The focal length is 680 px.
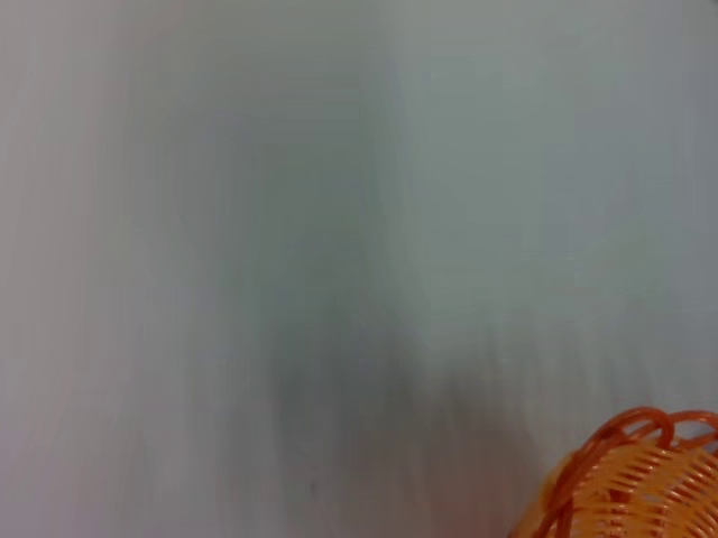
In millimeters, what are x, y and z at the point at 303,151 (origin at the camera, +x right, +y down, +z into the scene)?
(-16, -40, 227)

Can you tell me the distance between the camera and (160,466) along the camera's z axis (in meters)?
0.175

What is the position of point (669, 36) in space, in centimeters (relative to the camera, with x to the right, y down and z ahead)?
(20.1, -14.9, 43.6)

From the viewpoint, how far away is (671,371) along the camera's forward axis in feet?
1.137

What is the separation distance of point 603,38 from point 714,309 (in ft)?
0.542

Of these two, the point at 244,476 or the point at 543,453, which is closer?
the point at 244,476

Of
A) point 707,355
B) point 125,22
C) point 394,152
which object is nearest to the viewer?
point 125,22

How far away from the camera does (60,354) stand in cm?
16.6

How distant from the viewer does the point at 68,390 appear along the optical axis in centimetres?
16.6

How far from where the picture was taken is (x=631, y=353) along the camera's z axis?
0.327 meters

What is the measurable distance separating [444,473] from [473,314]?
62mm

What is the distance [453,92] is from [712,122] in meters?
0.256

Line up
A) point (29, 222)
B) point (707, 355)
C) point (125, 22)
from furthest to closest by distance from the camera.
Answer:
point (707, 355), point (125, 22), point (29, 222)

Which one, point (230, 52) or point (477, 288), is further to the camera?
point (477, 288)

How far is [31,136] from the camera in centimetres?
17.4

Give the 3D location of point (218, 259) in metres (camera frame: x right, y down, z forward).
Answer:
(-0.039, -0.004, 0.199)

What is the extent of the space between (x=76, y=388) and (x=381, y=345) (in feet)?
0.327

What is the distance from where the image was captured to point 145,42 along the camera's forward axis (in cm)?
20.0

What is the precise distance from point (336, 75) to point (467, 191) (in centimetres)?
7.2

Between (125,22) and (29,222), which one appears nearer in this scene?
(29,222)

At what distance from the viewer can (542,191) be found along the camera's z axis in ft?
1.019

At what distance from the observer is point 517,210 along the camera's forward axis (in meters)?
0.295

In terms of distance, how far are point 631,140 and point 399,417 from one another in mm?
232
